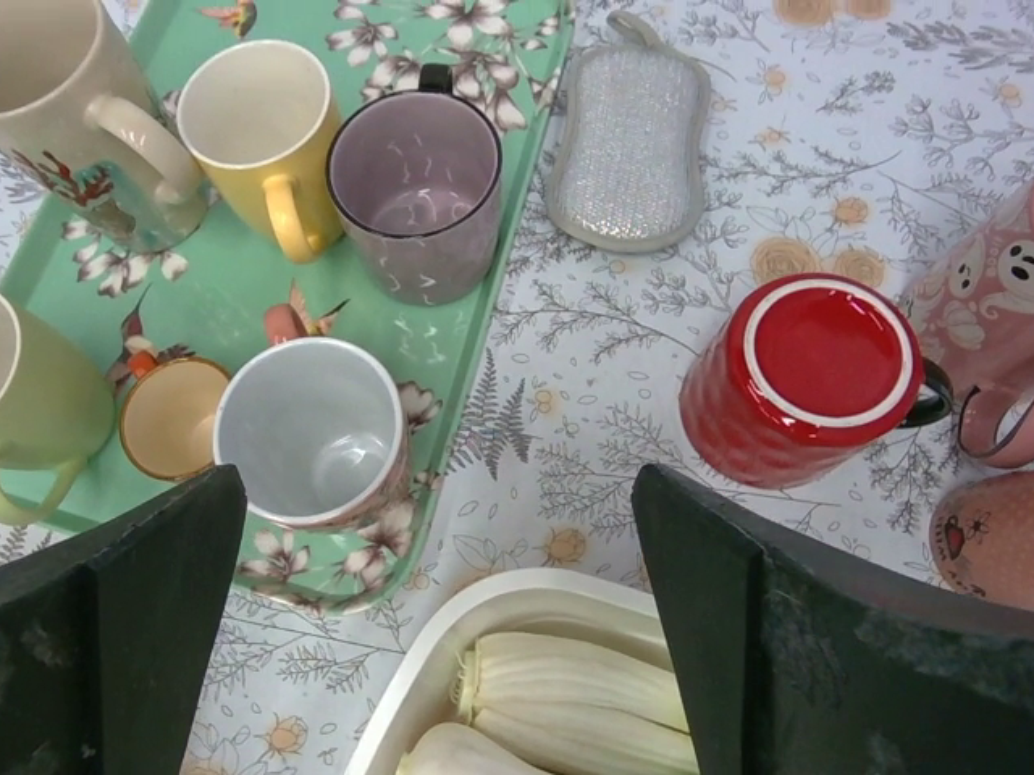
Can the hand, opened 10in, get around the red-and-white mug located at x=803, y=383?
yes
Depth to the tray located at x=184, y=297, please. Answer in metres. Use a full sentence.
From the viewpoint of this photo, the tray located at x=184, y=297 is 0.439m away.
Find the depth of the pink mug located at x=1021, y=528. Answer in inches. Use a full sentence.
The camera is separated from the pink mug located at x=1021, y=528 by 11.6in.
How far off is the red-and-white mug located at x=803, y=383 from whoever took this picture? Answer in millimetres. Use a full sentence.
The range from the camera to the red-and-white mug located at x=803, y=383 is 299mm.
